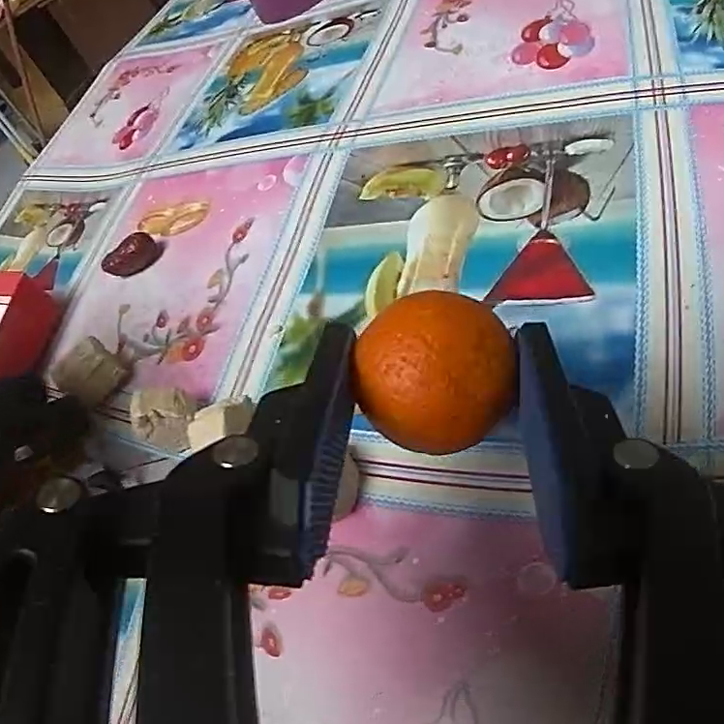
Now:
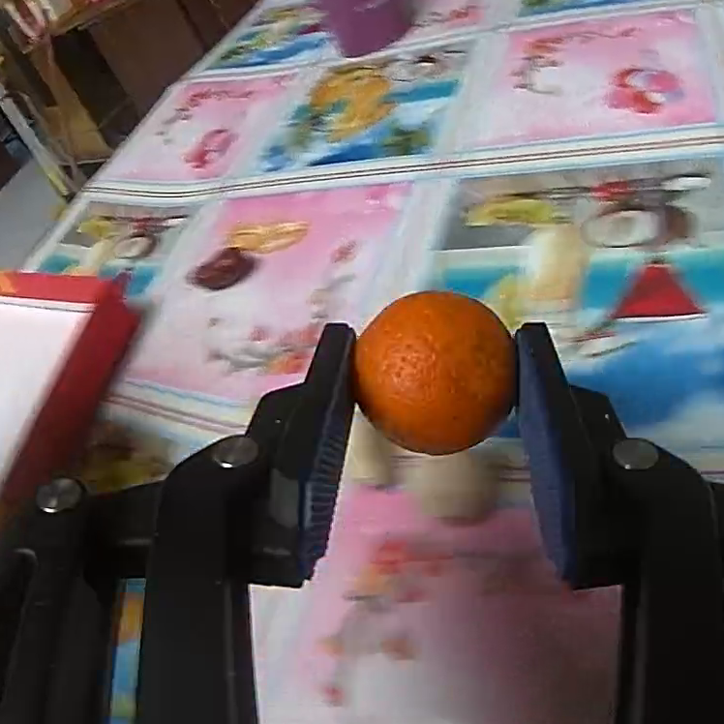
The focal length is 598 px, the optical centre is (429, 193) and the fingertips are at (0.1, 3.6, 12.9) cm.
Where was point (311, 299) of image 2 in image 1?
[209, 282]
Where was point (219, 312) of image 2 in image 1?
[129, 299]
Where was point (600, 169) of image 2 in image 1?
[498, 133]
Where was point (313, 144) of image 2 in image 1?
[225, 118]
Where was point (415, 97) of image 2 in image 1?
[326, 62]
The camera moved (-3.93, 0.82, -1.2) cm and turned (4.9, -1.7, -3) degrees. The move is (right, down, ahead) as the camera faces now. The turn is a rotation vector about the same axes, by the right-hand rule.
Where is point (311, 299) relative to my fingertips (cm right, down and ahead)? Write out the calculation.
In image 1: (209, 282)
Lens distortion: too large to triangulate
Depth ≈ 25.7 cm
Right of the camera ≈ -5.2 cm
Down from the camera ≈ 4.7 cm
From the fingertips = (right, down, depth) − fingertips = (-5.2, 4.7, 25.7) − (0.1, 3.6, 12.9) = (-5.3, 1.1, 12.8) cm
Between the fingers? no
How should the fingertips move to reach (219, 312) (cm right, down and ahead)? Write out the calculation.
In image 1: (129, 299)
Lens distortion: too large to triangulate
Depth ≈ 27.1 cm
Right of the camera ≈ -10.1 cm
Down from the camera ≈ 5.7 cm
From the fingertips = (right, down, depth) − fingertips = (-10.1, 5.7, 27.1) − (0.1, 3.6, 12.9) = (-10.2, 2.1, 14.2) cm
Between the fingers? no
